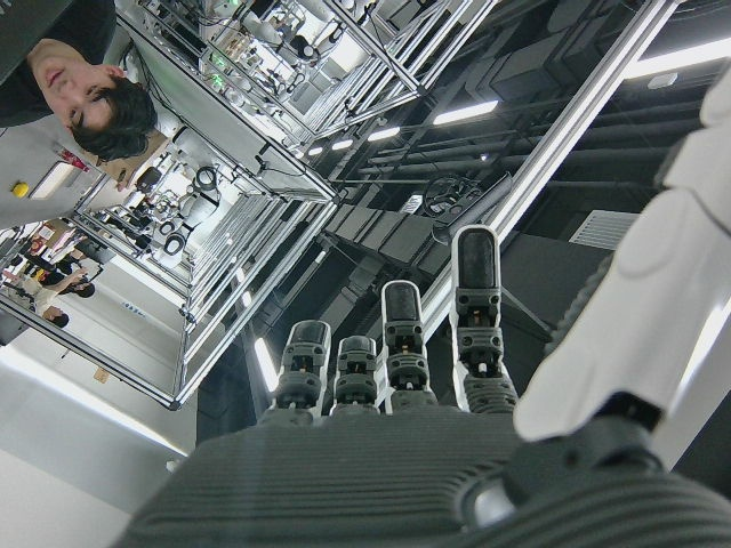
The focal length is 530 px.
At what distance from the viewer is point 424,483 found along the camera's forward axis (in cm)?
10.0

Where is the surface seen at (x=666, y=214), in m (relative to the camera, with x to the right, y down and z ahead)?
(0.056, -0.012, 0.098)

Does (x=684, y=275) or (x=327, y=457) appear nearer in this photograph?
(x=684, y=275)

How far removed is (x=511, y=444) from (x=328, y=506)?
44 mm

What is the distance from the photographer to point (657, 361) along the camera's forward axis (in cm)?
8.9

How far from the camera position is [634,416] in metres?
0.090

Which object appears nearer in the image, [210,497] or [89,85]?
[210,497]

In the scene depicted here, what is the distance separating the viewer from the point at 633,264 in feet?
0.312

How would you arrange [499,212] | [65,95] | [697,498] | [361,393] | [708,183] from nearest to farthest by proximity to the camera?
[697,498] < [708,183] < [361,393] < [499,212] < [65,95]

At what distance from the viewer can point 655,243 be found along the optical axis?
3.71 inches

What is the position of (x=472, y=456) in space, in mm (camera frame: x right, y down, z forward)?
(21, 35, 104)

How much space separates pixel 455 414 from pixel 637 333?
0.151 feet

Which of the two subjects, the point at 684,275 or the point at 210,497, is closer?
the point at 684,275

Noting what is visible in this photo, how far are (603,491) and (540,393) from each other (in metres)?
0.022

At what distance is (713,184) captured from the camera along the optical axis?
4.25 inches

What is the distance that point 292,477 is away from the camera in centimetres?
12.8

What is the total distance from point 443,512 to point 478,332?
116mm

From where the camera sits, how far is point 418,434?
0.113m

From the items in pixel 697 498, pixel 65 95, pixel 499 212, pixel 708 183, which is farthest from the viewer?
pixel 65 95

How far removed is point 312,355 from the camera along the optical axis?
0.700 ft

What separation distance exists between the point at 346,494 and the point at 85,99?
121.6cm

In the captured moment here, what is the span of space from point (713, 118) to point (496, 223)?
58.7 cm

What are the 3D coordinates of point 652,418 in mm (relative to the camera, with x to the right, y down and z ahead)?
(49, 24, 90)
